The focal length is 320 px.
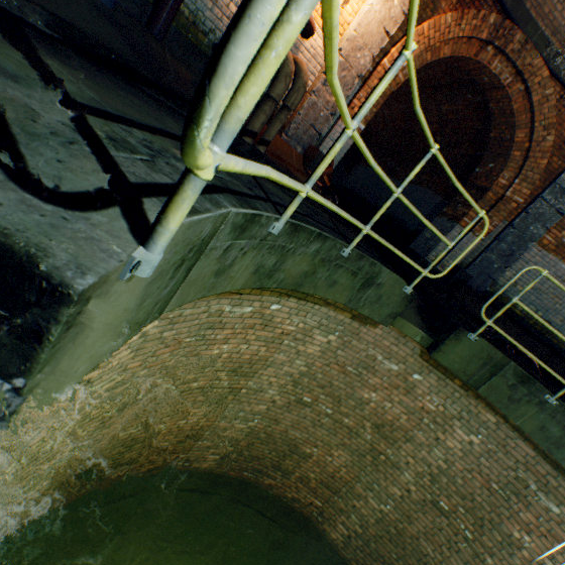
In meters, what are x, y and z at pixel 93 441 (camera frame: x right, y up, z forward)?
(-2.06, -1.73, 3.54)

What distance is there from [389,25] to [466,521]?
8541 mm

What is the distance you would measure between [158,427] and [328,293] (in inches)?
120

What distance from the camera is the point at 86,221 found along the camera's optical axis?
30.9 inches

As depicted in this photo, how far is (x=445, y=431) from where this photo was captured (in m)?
5.62

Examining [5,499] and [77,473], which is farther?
[77,473]

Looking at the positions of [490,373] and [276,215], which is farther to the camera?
[490,373]

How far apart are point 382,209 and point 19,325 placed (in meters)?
3.12

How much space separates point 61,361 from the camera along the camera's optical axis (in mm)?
814

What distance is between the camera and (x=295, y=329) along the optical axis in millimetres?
4645

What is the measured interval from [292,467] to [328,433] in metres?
1.12

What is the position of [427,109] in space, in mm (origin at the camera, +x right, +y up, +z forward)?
(5080, 6068, 11240)

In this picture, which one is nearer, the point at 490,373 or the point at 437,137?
the point at 490,373

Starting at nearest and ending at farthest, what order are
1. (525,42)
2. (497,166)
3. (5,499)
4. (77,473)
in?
1. (5,499)
2. (77,473)
3. (525,42)
4. (497,166)

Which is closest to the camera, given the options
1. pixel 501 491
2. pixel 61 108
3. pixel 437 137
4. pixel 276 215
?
pixel 61 108

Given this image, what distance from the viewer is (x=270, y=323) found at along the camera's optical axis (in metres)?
4.27

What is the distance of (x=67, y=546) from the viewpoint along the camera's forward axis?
5.50 meters

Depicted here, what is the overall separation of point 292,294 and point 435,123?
1029 centimetres

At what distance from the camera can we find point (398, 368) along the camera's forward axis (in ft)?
18.0

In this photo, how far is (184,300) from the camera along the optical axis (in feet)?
6.11

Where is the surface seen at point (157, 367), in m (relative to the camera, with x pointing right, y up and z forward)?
(-1.30, -0.89, 3.37)

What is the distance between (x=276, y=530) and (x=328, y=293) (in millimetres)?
6058

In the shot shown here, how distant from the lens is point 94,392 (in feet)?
8.90
